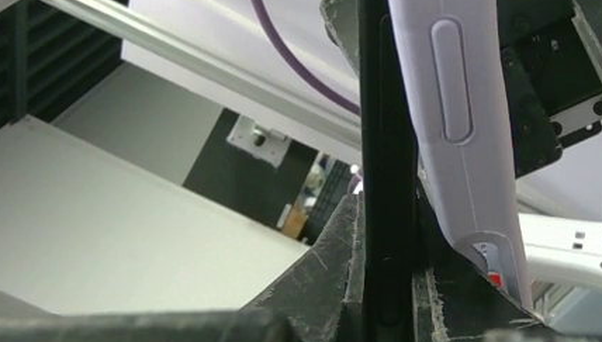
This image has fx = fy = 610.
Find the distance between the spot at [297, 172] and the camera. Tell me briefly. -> The z-distance from the camera to the spot at [297, 172] is 1.3 m.
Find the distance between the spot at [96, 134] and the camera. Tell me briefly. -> The z-distance from the camera to the spot at [96, 134] is 3.4 m.
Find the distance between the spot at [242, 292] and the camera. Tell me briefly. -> The z-distance from the camera to the spot at [242, 292] is 2.9 m.
